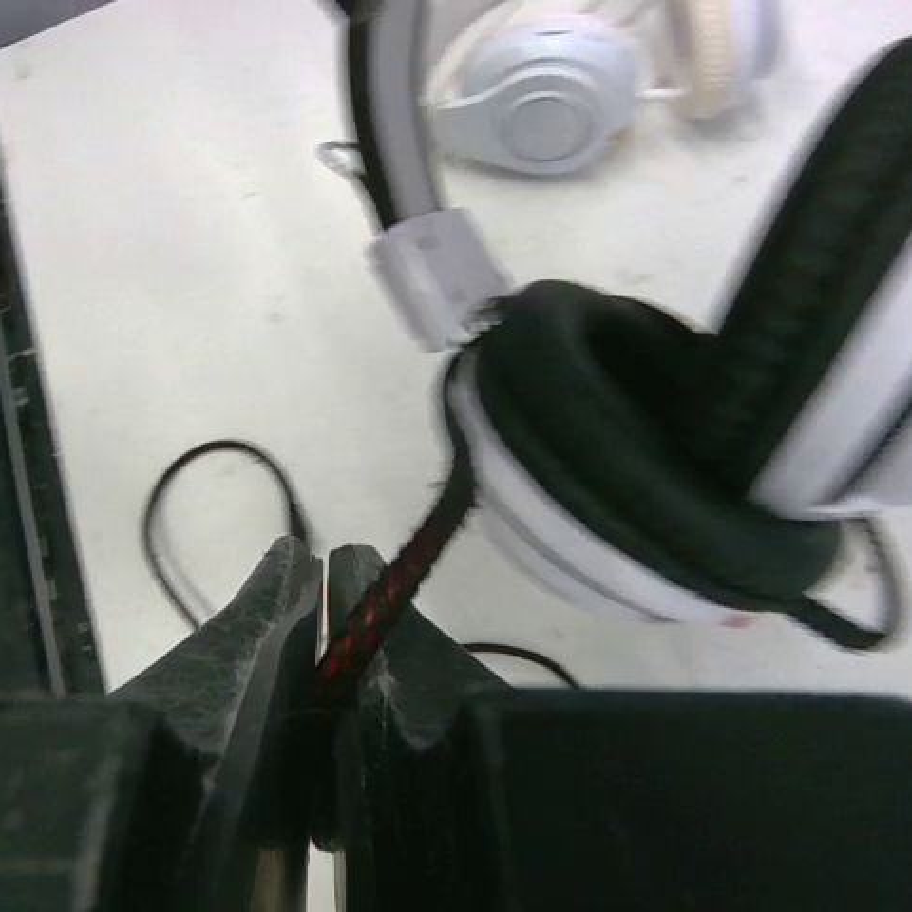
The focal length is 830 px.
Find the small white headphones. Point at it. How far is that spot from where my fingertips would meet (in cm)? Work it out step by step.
Where the fingertips would meet: at (323, 556), depth ≈ 14.9 cm
Small white headphones: at (550, 95), depth ≈ 40.3 cm
Ahead = object depth − fingertip depth = 40.3 − 14.9 = 25.4 cm
Right of the fingertips ≈ 10.6 cm
Down from the fingertips ≈ -19.4 cm
Straight-line distance = √(ahead² + right² + down²) = √(25.4² + 10.6² + (-19.4)²) = 33.7 cm
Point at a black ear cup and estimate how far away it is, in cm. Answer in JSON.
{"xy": [897, 133], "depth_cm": 15.0}
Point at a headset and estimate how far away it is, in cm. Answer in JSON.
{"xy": [679, 445], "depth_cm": 18.3}
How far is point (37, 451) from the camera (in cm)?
46.7
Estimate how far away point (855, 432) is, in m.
0.16
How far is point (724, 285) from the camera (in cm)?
42.1
